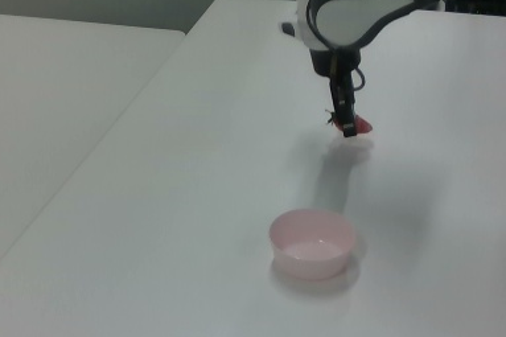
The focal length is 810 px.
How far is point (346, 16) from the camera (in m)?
1.044
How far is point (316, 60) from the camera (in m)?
1.249
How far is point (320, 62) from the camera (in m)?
1.244
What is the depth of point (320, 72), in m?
1.258
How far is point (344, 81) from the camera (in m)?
1.254
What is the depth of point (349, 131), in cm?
132.5
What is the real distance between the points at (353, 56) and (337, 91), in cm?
6.1
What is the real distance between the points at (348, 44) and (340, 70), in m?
0.166
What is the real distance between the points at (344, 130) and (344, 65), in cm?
13.1
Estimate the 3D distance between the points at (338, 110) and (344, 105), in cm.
1.4
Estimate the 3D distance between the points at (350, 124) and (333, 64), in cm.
12.3
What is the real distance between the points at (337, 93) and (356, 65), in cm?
5.1
